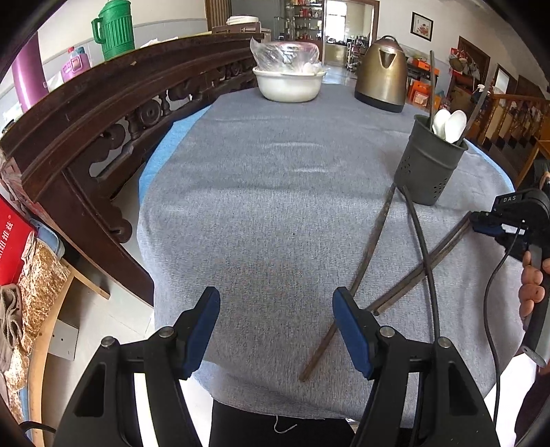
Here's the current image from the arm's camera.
For this image, determine the depth of the point at x=117, y=246. Answer in centimetres. A rough figure will do. Spell it out.
Answer:
Thirty-two centimetres.
I need the actual distance from the point at x=349, y=73 to the point at x=355, y=260, not the on-screen one. Answer in centimetres. A rough figure will do. Spell it out.
Answer:
Four hundred eighty centimetres.
Based on this photo, what's the distance between the point at x=256, y=224 and the point at x=400, y=308 in centimetres? A rough figure will do. Spell it out.
Answer:
Sixteen centimetres.
Depth order question: does the point at x=197, y=403 come after the point at x=355, y=260 going away from the camera? Write 1 for yes and 0 for no.
Answer:
1
How far away from the viewer does the point at x=400, y=308 sit in centimetres? A rough figure will do. Spell it out.
Answer:
Sixteen centimetres.
nearer the camera? the point at x=331, y=210 or the point at x=349, y=73
Answer:
The point at x=331, y=210.
